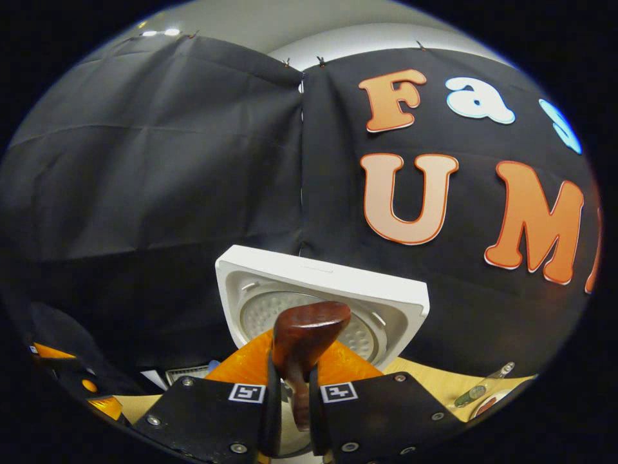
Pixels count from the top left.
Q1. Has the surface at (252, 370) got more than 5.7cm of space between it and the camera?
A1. Yes.

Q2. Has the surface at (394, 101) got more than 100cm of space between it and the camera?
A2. No.

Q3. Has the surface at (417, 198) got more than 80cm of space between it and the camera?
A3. No.

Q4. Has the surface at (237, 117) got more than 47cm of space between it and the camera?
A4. Yes.

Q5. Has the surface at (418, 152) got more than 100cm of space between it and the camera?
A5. No.

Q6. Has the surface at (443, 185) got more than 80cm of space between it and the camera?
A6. No.

